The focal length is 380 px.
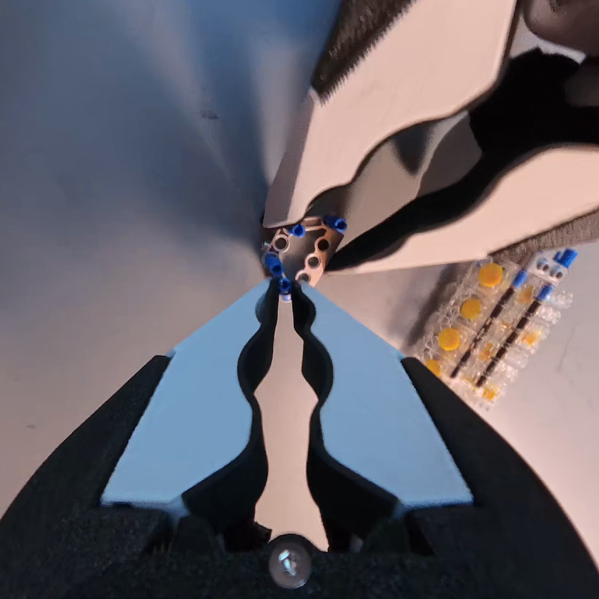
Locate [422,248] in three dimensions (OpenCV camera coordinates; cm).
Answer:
(4.1, -1.6, 12.8)

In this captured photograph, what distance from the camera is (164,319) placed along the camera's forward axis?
163mm

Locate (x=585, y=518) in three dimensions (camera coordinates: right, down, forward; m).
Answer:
(0.201, 0.155, 0.261)

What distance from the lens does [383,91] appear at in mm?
91

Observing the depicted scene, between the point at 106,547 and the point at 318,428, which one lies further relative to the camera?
the point at 318,428

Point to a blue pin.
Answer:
[284, 285]

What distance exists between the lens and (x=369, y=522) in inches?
2.61

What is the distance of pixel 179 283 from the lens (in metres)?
0.160

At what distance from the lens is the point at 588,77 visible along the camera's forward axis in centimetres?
9.8

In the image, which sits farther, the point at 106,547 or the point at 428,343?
the point at 428,343

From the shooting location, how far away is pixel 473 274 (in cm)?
16.8

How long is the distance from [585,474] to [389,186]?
237 mm

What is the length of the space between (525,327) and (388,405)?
12.3 cm

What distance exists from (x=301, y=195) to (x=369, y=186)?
52mm

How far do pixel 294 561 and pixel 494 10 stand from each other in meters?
0.100

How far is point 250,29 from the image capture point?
139 mm

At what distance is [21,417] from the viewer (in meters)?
0.163
